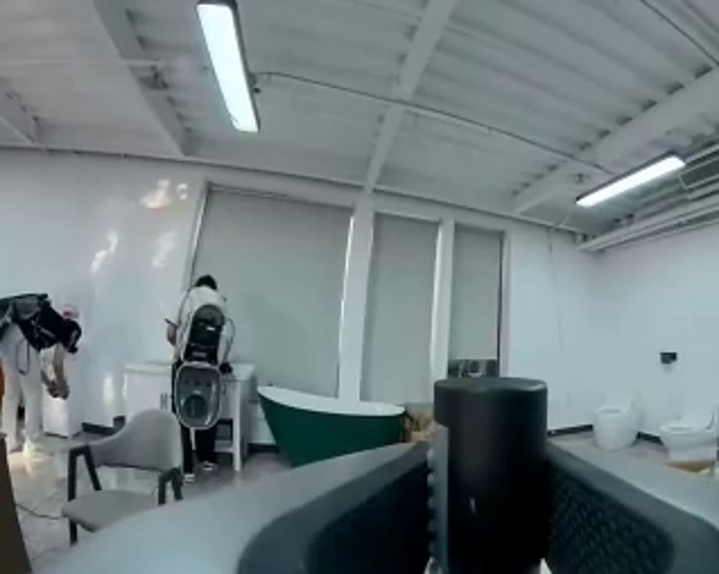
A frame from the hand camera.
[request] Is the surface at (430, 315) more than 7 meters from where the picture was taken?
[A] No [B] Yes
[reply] [A]
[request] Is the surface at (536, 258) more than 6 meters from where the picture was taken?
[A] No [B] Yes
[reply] [A]
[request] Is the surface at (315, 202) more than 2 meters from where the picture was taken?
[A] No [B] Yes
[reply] [B]
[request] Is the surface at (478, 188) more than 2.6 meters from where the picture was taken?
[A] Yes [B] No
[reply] [A]
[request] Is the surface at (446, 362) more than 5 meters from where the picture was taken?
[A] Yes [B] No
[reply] [B]
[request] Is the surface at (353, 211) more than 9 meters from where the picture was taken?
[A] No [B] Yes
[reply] [A]
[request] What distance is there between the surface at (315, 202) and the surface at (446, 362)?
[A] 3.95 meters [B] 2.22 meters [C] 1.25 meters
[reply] [B]
